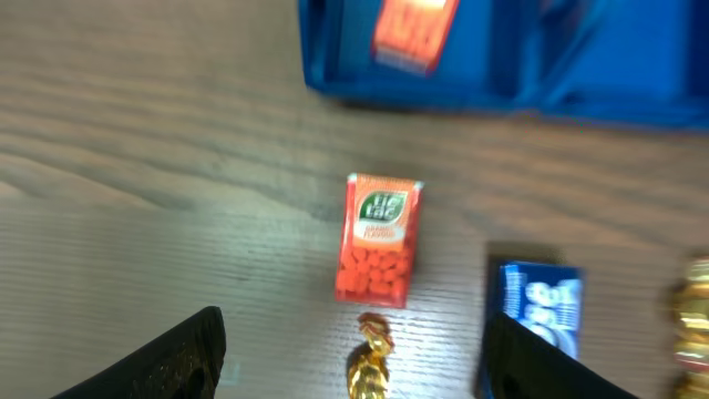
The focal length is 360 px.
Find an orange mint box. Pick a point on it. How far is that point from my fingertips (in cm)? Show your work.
Where the fingertips would meet: pixel (347, 333), depth ≈ 9.6 cm
Orange mint box: pixel (378, 241), depth ≈ 17.4 cm
Ahead = object depth - fingertip depth = 17.4 - 9.6 = 7.8 cm
Right of the fingertips ≈ 1.5 cm
Down from the fingertips ≈ -1.6 cm
Distance = sqrt(ahead^2 + right^2 + down^2) = sqrt(7.8^2 + 1.5^2 + (-1.6)^2) = 8.1 cm
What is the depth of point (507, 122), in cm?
19.0
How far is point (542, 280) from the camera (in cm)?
16.3
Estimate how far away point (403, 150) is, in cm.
19.0
